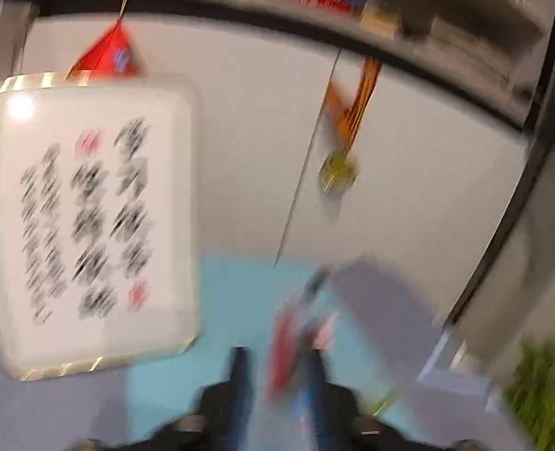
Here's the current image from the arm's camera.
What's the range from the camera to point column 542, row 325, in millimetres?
About 614 mm from the camera.
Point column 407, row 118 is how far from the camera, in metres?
Maybe 0.574 m.
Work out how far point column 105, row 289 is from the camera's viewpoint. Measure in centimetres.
Roughly 25.0 cm from the viewpoint.
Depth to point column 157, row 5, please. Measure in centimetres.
Approximately 43.3 cm.
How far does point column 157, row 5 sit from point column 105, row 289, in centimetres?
The distance is about 44.7 cm.
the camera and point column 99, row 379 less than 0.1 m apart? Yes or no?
No.
